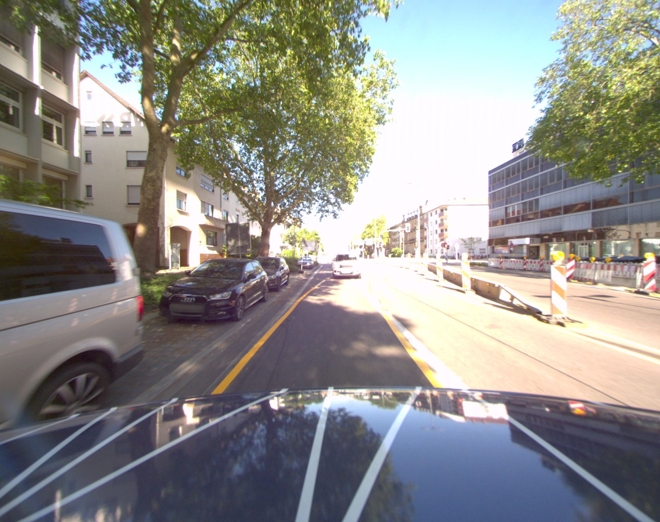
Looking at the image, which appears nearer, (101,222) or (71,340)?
(71,340)

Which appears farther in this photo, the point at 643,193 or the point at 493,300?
the point at 643,193

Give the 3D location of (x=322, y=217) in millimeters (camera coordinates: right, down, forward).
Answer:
(-776, -4370, 25828)

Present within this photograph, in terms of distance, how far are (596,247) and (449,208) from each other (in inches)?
1583

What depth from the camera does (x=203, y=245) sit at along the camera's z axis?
2779 centimetres

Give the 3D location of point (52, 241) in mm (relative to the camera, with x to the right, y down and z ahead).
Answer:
(-2179, -152, 2046)

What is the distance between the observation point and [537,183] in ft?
121

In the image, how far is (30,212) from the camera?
27.0 ft

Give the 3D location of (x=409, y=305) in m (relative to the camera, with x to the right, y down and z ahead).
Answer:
(2.53, 1.41, 8.28)

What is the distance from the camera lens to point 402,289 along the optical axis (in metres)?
11.6

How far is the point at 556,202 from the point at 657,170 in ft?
49.7

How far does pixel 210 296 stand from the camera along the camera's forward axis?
5.57 meters

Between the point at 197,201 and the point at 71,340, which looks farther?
the point at 197,201

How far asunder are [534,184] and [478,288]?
3918 centimetres

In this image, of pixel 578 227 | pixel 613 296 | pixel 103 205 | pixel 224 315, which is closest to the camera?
pixel 224 315

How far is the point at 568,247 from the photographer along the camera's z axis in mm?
33076

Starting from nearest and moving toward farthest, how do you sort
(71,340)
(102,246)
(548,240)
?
(71,340), (102,246), (548,240)

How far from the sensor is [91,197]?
21890mm

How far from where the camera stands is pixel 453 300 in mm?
8924

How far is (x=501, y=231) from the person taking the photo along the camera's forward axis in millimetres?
45068

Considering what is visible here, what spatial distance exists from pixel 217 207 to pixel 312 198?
1319cm

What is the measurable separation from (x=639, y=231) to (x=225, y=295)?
37.8 m

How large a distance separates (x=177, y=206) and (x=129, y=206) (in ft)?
11.4
